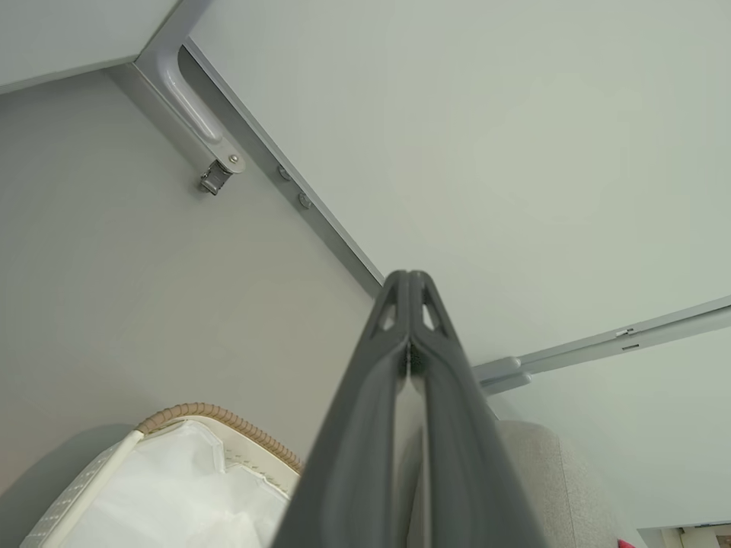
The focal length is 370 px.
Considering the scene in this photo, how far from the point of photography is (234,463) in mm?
421

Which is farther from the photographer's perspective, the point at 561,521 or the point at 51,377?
the point at 561,521

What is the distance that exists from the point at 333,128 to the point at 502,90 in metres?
0.291

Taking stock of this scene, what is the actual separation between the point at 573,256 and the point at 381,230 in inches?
14.97

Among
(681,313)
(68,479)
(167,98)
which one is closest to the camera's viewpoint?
(68,479)

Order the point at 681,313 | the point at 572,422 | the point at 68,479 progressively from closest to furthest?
1. the point at 68,479
2. the point at 681,313
3. the point at 572,422

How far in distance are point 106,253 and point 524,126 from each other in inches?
24.73

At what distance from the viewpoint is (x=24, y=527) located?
0.353 meters

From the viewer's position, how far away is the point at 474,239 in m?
0.720

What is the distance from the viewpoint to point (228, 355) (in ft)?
1.889

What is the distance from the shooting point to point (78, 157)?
50.7 centimetres

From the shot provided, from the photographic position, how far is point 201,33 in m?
0.617

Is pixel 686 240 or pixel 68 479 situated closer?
pixel 68 479

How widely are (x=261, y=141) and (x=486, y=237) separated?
18.83 inches

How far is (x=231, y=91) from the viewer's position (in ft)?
2.187

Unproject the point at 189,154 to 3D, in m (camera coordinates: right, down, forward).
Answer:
(-0.297, -0.204, 0.646)

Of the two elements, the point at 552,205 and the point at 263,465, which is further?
the point at 552,205

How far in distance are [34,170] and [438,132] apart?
0.559m

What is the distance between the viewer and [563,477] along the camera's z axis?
57.9 centimetres

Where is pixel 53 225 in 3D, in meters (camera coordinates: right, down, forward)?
(-0.373, -0.058, 0.461)

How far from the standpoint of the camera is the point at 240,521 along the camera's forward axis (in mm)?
453

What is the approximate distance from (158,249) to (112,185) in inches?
4.15

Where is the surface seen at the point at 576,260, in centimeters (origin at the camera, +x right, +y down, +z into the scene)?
(41.1, -2.6, 68.7)
